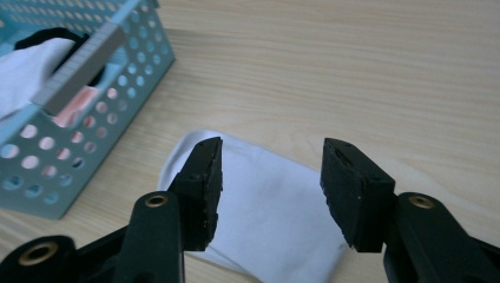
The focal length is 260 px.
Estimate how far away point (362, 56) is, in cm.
25.0
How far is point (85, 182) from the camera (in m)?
0.211
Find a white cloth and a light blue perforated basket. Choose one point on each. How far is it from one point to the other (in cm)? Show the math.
White cloth: pixel (278, 242), depth ~ 16.9 cm
Light blue perforated basket: pixel (52, 156), depth ~ 17.8 cm
Offset in the image plane ~ 16.7 cm
Depth offset = 17.8 - 16.9 = 0.9 cm
Straight-line distance = sqrt(offset in the image plane**2 + depth offset**2) = sqrt(16.7**2 + 0.9**2) = 16.7 cm
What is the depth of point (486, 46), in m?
0.235
